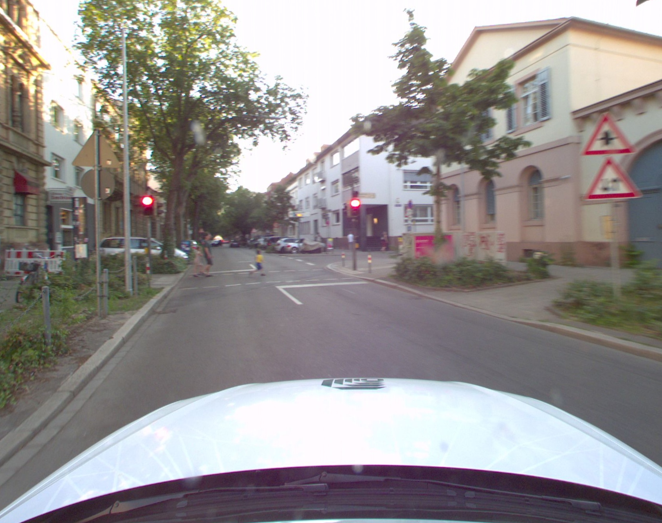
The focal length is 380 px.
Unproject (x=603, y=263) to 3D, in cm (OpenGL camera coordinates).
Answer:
(936, -5, -1262)

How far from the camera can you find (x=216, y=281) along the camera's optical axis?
1466 cm

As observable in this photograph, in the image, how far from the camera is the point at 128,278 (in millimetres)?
11252

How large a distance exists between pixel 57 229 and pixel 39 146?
454 centimetres

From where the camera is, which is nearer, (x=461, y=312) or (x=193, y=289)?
(x=461, y=312)

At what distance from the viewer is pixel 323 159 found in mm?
43027

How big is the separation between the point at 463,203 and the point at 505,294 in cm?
1025

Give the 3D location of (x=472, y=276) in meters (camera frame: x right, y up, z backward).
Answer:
(4.18, -0.40, -10.97)

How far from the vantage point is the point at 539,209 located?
15.1m

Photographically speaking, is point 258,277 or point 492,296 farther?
point 258,277

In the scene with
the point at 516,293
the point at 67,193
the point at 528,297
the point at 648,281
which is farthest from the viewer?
the point at 67,193

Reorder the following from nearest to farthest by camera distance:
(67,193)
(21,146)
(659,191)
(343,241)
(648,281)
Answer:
1. (648,281)
2. (659,191)
3. (21,146)
4. (67,193)
5. (343,241)

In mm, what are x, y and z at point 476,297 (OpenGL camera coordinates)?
(3564, -847, -9173)

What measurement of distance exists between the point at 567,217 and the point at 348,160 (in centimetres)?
2439

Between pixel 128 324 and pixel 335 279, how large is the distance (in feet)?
26.0

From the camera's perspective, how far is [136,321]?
727 cm

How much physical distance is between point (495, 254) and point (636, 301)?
24.6 feet

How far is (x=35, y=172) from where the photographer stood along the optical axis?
18159mm

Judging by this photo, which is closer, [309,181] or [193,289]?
[193,289]

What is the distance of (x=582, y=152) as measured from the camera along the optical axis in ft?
20.4

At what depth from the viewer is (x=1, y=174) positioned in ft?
49.4

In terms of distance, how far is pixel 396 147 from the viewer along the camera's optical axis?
39.0 ft

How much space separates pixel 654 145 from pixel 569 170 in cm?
253
